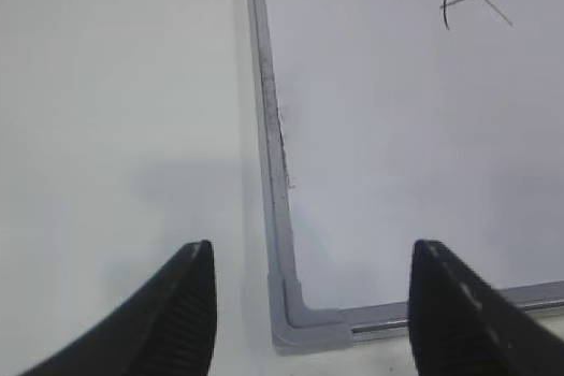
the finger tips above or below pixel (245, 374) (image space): above
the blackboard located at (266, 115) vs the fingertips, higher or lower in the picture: higher
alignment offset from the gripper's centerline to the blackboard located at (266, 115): left: 3.3 centimetres, down: 6.3 centimetres
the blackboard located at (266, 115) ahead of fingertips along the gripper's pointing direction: 31.0 centimetres
